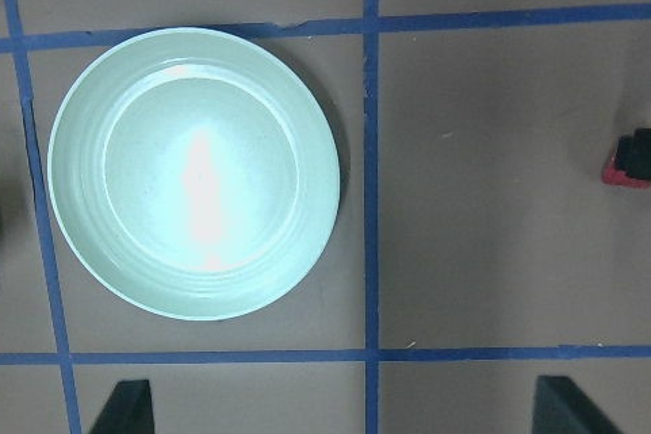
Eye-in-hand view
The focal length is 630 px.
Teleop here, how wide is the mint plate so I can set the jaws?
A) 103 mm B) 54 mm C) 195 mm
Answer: C
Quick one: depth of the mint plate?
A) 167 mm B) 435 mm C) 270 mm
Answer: B
